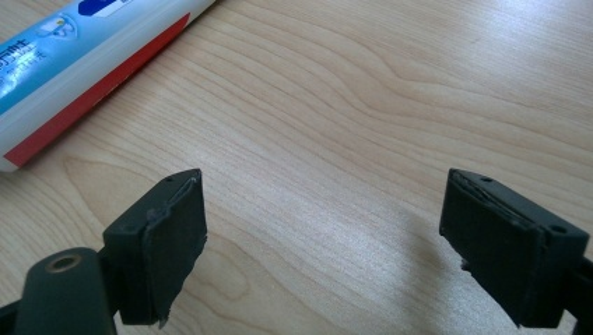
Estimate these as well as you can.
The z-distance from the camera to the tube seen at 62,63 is 12.5 cm.
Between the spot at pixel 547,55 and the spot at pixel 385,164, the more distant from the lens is the spot at pixel 547,55.
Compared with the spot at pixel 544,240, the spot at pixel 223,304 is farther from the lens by 4.7 cm.
